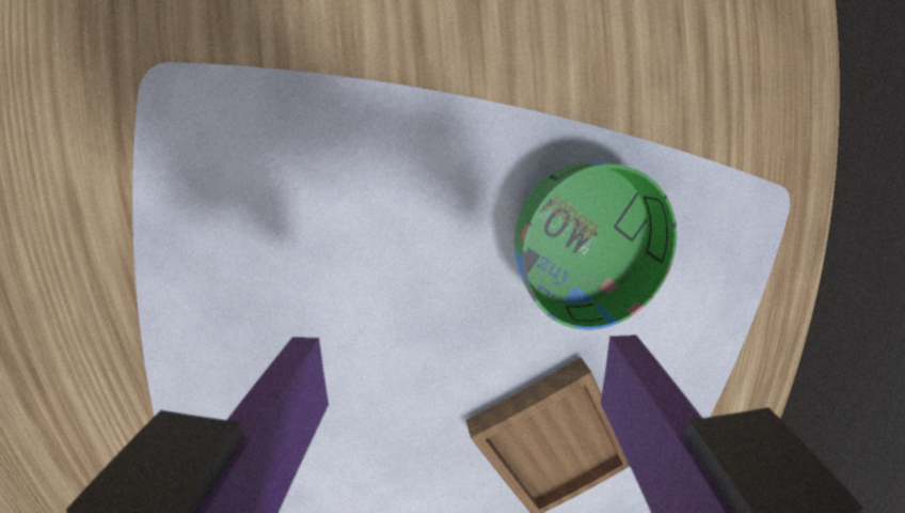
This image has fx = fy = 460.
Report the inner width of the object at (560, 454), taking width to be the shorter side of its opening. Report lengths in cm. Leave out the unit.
5.5
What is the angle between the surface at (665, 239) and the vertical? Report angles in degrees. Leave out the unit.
2
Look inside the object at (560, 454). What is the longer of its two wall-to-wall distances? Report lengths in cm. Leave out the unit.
7.1
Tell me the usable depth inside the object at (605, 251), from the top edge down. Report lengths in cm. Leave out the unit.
1.9
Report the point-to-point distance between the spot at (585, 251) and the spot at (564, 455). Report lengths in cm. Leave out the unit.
11.9
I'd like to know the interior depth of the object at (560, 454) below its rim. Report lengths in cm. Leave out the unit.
0.9
